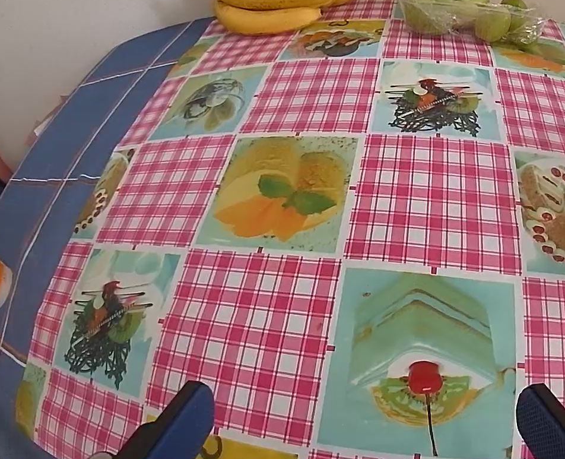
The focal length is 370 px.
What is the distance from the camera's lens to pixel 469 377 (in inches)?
6.82

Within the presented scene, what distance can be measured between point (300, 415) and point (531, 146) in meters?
0.28

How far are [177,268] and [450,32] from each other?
0.38 meters

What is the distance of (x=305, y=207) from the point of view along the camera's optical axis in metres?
0.27

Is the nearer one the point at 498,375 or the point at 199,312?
the point at 498,375

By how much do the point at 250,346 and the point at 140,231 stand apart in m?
0.15

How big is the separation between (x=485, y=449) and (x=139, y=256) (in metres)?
0.29

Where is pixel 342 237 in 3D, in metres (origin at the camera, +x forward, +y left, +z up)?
(0.248, -0.041, -0.005)

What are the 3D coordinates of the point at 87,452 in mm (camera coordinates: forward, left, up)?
(212, 160, -157)

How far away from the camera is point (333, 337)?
211 millimetres

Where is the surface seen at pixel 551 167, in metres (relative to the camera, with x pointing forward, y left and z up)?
(0.233, -0.211, 0.058)

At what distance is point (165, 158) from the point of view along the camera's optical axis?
35.4cm

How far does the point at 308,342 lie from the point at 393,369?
54mm

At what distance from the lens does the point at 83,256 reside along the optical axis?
0.32 meters

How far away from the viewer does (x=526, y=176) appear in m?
0.23

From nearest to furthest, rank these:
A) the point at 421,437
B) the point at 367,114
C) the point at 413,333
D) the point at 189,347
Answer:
1. the point at 421,437
2. the point at 413,333
3. the point at 189,347
4. the point at 367,114

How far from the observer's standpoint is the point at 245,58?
16.68 inches

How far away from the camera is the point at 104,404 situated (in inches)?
9.00

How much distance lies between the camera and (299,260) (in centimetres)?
24.8

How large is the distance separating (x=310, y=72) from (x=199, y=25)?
0.32 m

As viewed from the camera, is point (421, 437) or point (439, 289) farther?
point (439, 289)

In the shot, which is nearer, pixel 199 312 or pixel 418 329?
pixel 418 329

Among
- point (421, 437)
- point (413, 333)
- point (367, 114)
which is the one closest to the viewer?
point (421, 437)
